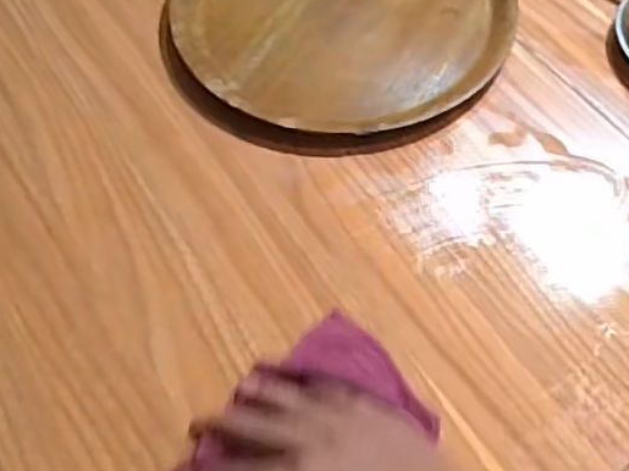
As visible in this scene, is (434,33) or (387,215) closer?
(387,215)

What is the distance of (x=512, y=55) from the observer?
0.608 m

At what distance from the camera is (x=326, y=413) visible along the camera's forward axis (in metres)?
0.453

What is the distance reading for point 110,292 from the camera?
0.530 metres

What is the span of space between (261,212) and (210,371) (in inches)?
4.69

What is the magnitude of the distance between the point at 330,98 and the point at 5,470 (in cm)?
33.0

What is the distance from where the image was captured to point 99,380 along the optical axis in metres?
0.501

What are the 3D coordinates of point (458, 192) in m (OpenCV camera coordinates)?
(0.108, -0.032, 0.548)

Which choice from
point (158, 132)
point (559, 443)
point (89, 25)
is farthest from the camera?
point (89, 25)

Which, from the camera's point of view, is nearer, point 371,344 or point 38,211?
point 371,344

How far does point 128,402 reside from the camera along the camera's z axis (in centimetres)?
49.2

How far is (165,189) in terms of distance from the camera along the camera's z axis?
57.0 cm

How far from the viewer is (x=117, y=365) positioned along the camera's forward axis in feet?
1.654

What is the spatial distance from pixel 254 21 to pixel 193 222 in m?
0.202

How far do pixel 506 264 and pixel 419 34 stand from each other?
0.755 feet

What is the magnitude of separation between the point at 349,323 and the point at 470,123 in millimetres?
194

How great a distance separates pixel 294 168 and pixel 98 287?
0.521 ft

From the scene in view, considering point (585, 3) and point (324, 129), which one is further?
point (585, 3)

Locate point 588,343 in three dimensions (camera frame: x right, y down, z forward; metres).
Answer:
(0.182, 0.072, 0.485)

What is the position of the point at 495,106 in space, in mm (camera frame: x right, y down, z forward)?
(147, -104, 585)

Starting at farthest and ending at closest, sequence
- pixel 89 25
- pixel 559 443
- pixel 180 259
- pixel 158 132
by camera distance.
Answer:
pixel 89 25, pixel 158 132, pixel 180 259, pixel 559 443

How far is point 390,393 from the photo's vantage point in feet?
1.541

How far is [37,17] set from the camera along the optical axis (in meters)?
0.665
